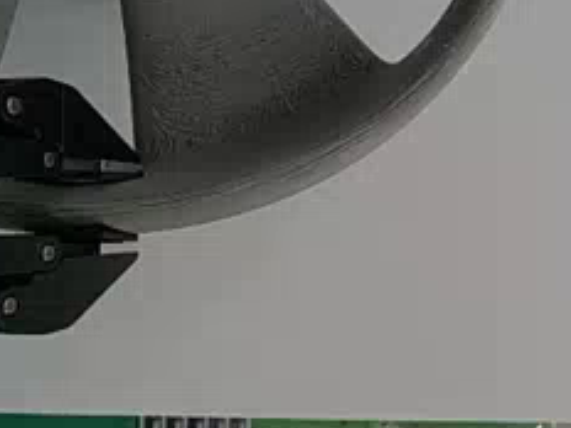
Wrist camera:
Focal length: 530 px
Measured in 3D, the distance from pixel (47, 1) to pixel (495, 296) is 33.7 cm.
Pixel (515, 215) is at a depth of 34.3 cm.
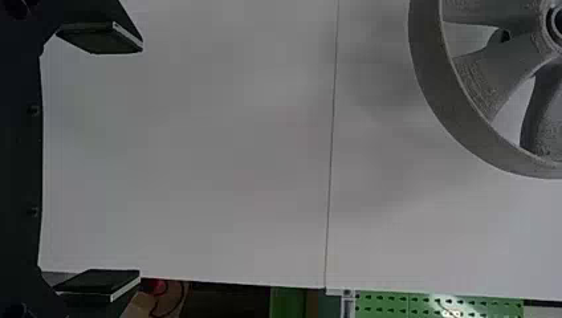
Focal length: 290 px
Measured in 3D, the distance from the wheel at pixel (457, 105) to pixel (467, 265) is 22.1 cm.
The wheel at pixel (457, 105) is at a depth of 25.4 cm.
